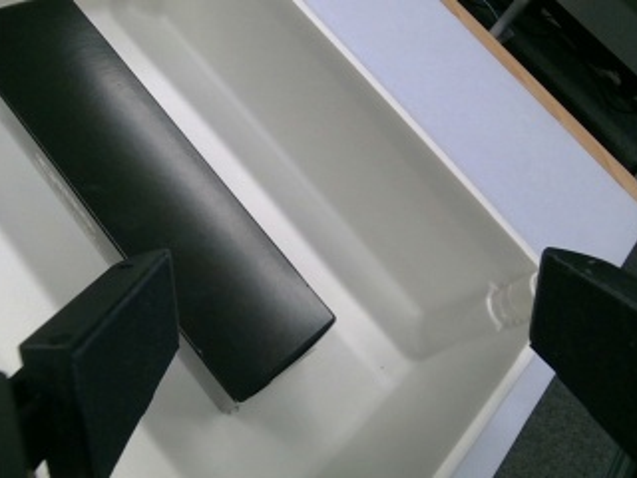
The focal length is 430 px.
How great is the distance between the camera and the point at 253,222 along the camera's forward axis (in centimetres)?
17.1

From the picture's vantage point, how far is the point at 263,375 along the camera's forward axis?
0.488 ft

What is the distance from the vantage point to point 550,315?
0.09 meters

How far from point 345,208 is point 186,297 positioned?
0.392ft

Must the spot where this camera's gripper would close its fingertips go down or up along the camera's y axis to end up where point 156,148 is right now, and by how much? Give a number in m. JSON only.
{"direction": "up", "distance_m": 0.044}

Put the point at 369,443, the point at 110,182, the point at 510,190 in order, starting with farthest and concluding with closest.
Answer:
the point at 510,190 → the point at 369,443 → the point at 110,182

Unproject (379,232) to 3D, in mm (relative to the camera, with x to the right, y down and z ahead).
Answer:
(33, -4, 237)

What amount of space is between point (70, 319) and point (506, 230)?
0.17 metres

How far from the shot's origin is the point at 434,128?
32.3cm

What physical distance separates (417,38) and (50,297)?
32.7 centimetres

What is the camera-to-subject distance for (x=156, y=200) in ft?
0.53

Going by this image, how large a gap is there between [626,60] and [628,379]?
190.0cm

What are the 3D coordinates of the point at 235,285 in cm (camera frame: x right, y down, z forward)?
(-3.0, 1.7, 15.8)

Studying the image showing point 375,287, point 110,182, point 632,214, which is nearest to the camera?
point 110,182

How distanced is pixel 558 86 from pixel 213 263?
198.4 centimetres

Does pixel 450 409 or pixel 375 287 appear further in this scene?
pixel 375 287

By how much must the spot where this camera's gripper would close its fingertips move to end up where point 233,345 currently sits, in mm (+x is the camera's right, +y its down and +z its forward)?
(-37, 28, 37)

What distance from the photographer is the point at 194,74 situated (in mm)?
262

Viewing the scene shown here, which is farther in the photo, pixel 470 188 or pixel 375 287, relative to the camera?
pixel 375 287

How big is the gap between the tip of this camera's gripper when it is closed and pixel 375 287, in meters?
0.13

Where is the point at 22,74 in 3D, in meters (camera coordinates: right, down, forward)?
(-0.115, -0.064, 0.165)

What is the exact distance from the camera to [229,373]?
5.73 inches

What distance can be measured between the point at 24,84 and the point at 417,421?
0.661ft

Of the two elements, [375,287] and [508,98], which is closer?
[375,287]

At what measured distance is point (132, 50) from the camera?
254 mm

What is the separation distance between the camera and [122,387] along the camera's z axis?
7.1 centimetres

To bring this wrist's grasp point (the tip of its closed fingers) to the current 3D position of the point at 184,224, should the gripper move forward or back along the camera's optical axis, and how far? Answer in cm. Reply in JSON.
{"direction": "forward", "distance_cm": 4.9}
